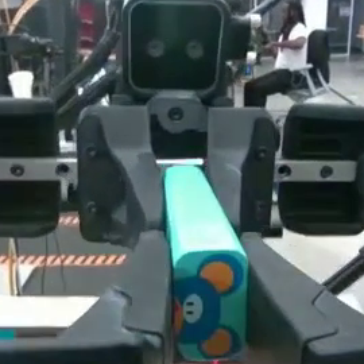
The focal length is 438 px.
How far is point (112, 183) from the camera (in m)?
0.182
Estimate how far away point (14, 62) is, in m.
1.120
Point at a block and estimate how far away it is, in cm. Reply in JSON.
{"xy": [199, 219], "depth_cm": 10.8}
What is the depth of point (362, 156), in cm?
20.5
